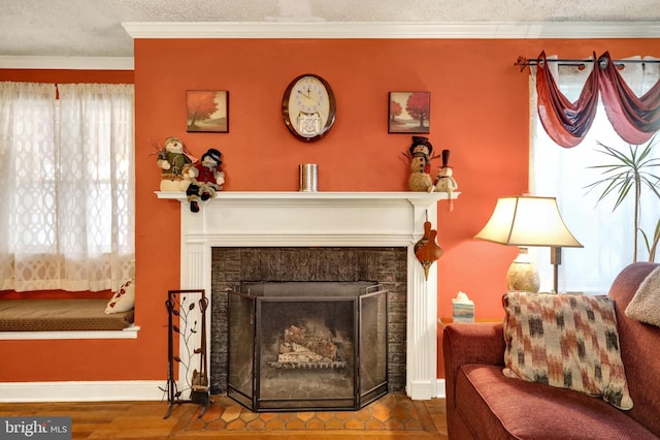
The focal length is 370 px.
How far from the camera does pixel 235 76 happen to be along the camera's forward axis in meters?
2.51

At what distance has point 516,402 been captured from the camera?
1450 mm

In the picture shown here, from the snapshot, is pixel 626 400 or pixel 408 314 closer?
pixel 626 400

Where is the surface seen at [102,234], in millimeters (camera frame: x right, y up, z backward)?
(-1793, -118, -2914)

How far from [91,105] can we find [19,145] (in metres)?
0.63

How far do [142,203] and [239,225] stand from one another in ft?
2.23

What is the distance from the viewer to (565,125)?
2.41 metres

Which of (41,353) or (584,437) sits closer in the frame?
(584,437)

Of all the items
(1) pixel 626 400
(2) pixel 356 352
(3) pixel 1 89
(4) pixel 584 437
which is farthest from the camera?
(3) pixel 1 89

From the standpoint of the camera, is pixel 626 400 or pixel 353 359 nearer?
pixel 626 400

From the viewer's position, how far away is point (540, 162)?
2.53m

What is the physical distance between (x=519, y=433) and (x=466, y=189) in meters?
1.60

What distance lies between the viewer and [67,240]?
2893 millimetres

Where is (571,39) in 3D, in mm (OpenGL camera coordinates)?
(1652, 1230, -2525)

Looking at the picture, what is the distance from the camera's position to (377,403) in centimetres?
238

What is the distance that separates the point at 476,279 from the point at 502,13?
1.73 meters

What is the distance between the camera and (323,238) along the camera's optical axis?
2465 millimetres

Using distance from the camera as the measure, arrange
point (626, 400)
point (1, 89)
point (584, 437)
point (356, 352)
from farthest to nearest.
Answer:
point (1, 89), point (356, 352), point (626, 400), point (584, 437)

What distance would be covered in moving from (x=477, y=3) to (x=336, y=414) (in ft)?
8.65

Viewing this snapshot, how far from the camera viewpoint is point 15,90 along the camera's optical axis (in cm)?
288

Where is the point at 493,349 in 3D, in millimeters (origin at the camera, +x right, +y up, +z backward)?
(802, -635, -1812)

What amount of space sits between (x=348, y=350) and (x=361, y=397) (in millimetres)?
286

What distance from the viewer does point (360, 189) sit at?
253 centimetres
